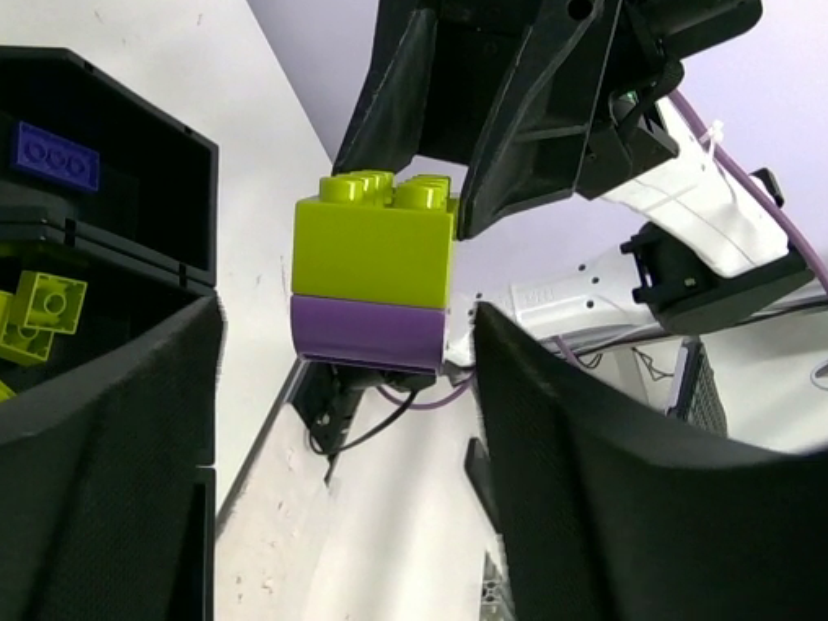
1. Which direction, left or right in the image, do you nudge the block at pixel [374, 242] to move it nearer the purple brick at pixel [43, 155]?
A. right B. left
B.
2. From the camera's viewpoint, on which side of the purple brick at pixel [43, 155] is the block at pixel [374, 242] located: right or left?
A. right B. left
A.
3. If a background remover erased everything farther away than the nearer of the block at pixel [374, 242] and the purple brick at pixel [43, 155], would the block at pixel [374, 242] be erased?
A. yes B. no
B.
